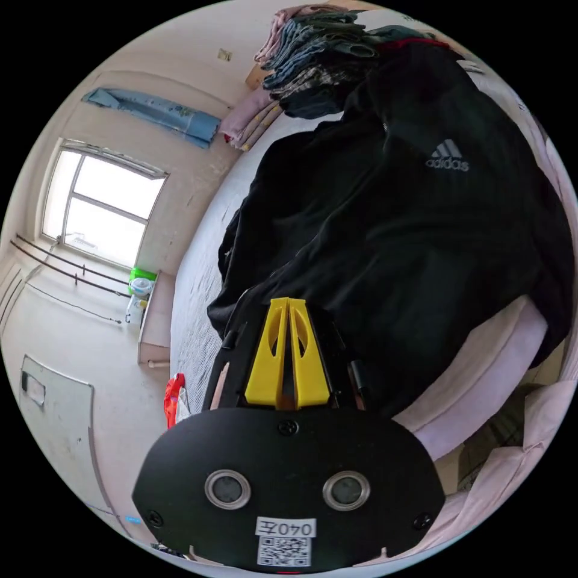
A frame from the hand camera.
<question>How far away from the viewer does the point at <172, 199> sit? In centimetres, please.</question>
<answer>Close to 145.0 centimetres.</answer>
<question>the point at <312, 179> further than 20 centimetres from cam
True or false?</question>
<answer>true</answer>
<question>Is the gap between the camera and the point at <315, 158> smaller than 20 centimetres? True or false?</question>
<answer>false</answer>
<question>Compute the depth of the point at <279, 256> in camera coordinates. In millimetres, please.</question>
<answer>I'd say 303 millimetres.</answer>
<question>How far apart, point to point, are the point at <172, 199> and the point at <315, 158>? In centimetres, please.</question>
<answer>Straight line: 197.7 centimetres.</answer>
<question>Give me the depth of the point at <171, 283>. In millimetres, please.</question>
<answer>Roughly 1800 millimetres.</answer>
